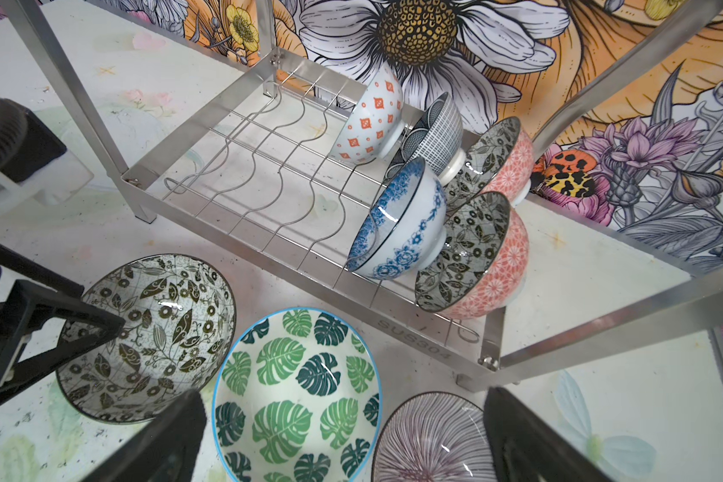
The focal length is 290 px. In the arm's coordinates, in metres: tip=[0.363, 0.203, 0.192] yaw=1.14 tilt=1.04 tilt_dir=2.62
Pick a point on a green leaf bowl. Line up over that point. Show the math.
Green leaf bowl: pixel (298, 395)
Going straight down, the gripper lands at: (311, 424)
Offset right in the image: about -0.012 m
Offset up in the image: about 0.021 m
Image right, in the arm's axes = (cos(yaw), sin(yaw)) = (cos(1.14), sin(1.14)) = (0.418, 0.909)
Image up, in the arm's axes = (-sin(yaw), cos(yaw)) = (-0.909, 0.418)
Move = offset right * image right + offset up * image up = -0.012 * (0.418, 0.909) + 0.021 * (-0.909, 0.418) = (-0.024, -0.002) m
Target = tip + move = (0.363, 0.203) + (-0.024, -0.002) = (0.339, 0.201) m
Length of the move = sqrt((-0.024)^2 + (-0.002)^2) = 0.024 m
Lined up before the move (within 0.02 m)? 0.024 >= 0.02, so no
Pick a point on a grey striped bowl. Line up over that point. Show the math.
Grey striped bowl: pixel (431, 439)
Going straight down, the gripper lands at: (311, 424)
Offset right in the image: about 0.099 m
Offset up in the image: about -0.011 m
Image right, in the arm's axes = (cos(yaw), sin(yaw)) = (cos(1.14), sin(1.14)) = (0.418, 0.909)
Image up, in the arm's axes = (-sin(yaw), cos(yaw)) = (-0.909, 0.418)
Move = offset right * image right + offset up * image up = 0.099 * (0.418, 0.909) + (-0.011) * (-0.909, 0.418) = (0.051, 0.085) m
Target = tip + move = (0.363, 0.203) + (0.051, 0.085) = (0.414, 0.288) m
Length of the move = sqrt(0.051^2 + 0.085^2) = 0.099 m
Lined up before the move (within 0.02 m)? 0.099 >= 0.02, so no
